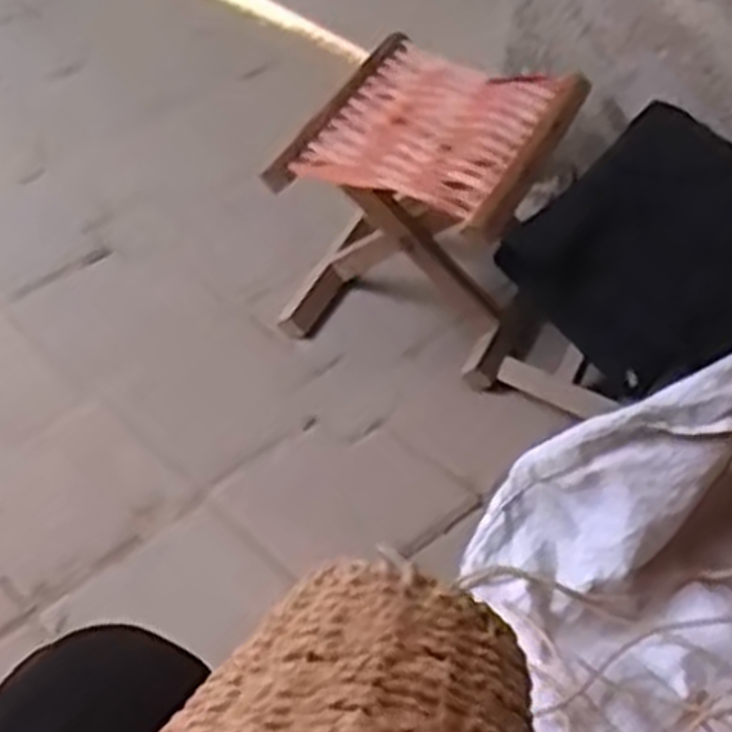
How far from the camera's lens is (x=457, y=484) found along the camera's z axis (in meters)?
1.176

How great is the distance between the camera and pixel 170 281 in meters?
1.428

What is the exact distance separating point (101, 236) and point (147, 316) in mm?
178

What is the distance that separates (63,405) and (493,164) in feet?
1.788

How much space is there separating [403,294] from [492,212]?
264mm

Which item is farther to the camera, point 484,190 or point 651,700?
point 484,190

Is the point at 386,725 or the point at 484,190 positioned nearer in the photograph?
the point at 386,725

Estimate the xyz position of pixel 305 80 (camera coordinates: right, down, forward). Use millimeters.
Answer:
(-92, -445, 1751)

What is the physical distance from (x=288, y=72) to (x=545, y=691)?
1170 mm

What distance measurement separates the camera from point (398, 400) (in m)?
1.264

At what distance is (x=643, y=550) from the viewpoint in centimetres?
102.4

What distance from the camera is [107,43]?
1858mm

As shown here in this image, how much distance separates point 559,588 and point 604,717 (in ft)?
0.433

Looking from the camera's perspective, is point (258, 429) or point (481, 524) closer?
point (481, 524)

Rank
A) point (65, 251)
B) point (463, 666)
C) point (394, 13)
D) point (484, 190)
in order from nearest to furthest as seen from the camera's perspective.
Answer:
point (463, 666)
point (484, 190)
point (65, 251)
point (394, 13)

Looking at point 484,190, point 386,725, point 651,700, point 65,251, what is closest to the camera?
point 386,725

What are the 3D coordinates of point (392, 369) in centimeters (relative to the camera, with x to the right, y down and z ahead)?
(3.2, 0.5, 129.4)

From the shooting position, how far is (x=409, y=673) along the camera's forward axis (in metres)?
0.409

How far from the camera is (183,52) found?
5.976 feet

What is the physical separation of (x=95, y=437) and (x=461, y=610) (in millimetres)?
839

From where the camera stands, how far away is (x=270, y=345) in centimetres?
132.3

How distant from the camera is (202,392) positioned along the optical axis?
1.279m

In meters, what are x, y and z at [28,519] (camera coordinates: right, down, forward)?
(-0.344, 0.158, 1.152)
